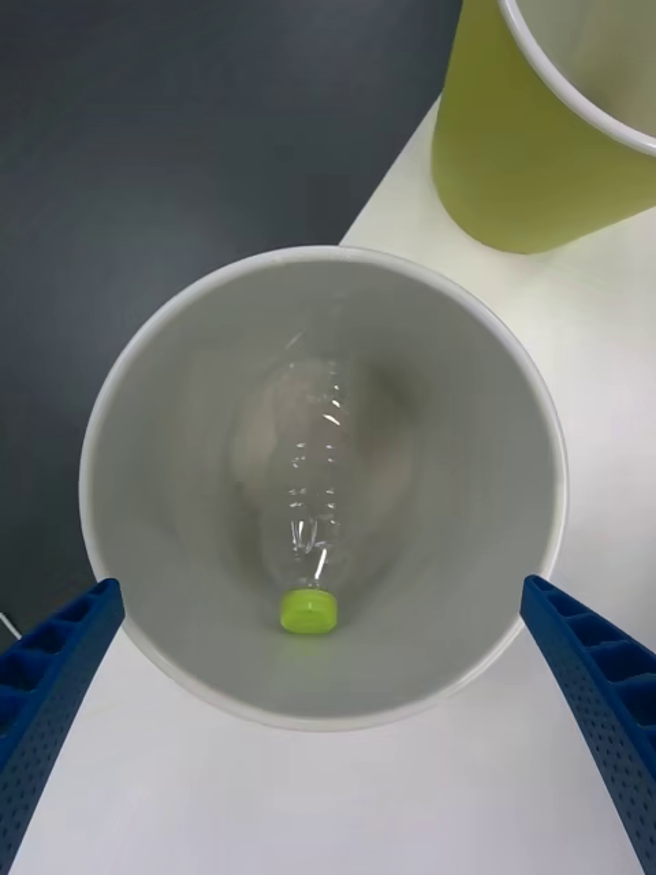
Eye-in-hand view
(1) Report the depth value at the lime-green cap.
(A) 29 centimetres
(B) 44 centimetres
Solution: (A) 29 centimetres
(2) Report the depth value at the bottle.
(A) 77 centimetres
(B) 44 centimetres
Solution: (B) 44 centimetres
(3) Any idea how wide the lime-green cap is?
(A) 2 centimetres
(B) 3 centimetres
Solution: (B) 3 centimetres
